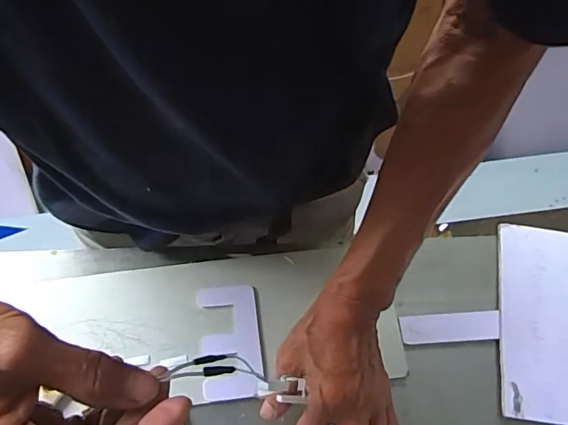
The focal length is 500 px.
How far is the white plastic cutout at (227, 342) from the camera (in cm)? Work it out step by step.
Edges: (224, 286), (235, 399)
True span ≈ 11.1 cm
Span in pixels = √((235 − 224)² + (399 − 286)²) = 114 px
Depth = focal length × true span / span in pixels = 500 × 11.1 / 114 = 48.7 cm
